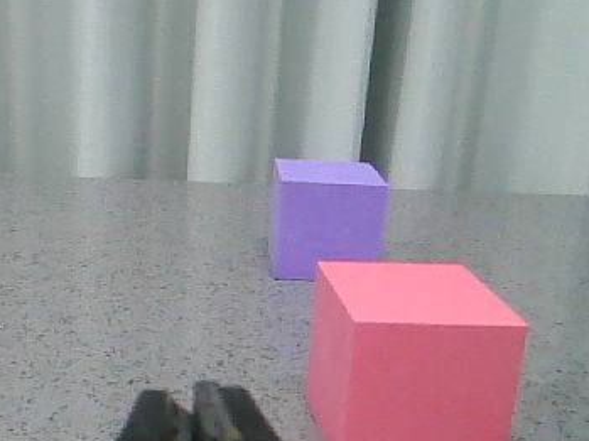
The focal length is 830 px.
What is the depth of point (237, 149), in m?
0.717
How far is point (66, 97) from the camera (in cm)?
70.5
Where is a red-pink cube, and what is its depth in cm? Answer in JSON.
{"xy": [416, 369], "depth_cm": 28.6}
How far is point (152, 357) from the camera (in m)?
0.383
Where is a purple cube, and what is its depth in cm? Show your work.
Location: (326, 218)
Opposite edges: (273, 219), (386, 222)
Span in the image = sqrt((386 - 273)**2 + (222 - 219)**2) = 113 px
True span ~ 6.5 cm
Depth = focal length * true span / span in the image = 830 * 6.5 / 113 = 47.7 cm
